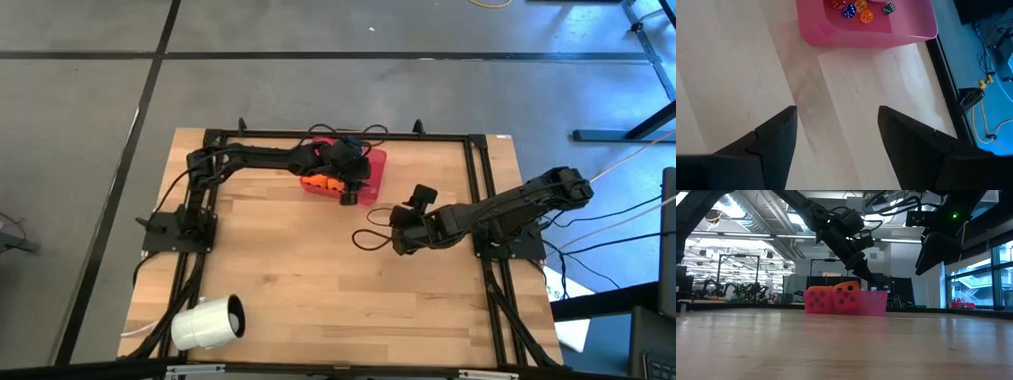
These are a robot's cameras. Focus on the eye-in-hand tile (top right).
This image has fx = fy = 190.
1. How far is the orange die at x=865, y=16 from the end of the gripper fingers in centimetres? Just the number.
22.0
